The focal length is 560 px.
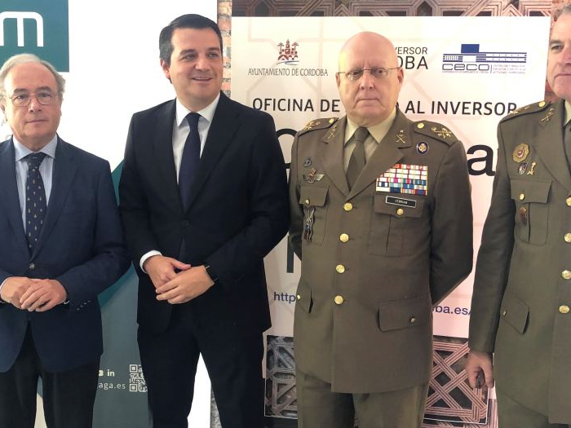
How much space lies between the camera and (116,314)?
3.13 m

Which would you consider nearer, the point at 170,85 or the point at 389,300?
the point at 389,300

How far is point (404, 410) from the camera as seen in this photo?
2062mm

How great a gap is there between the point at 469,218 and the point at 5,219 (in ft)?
5.73

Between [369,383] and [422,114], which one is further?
[422,114]

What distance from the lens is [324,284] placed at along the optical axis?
207cm

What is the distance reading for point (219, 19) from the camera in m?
2.91

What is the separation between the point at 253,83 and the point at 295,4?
450 mm

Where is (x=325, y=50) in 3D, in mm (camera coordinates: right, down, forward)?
(201, -831, 2862)

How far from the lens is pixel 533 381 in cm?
186

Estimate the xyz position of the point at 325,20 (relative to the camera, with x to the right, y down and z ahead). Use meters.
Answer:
(0.20, -0.98, 2.85)

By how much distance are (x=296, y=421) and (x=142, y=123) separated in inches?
74.7

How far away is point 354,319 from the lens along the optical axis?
202cm

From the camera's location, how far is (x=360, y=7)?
2.84 meters

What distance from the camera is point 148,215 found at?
2302mm

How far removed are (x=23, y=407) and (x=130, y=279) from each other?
1.06m

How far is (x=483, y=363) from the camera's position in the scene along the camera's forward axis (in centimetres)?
204

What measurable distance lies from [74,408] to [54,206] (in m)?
0.81

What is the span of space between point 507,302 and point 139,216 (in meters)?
1.42

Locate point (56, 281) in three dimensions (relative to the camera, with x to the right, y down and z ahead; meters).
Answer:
(-0.86, 0.26, 2.03)
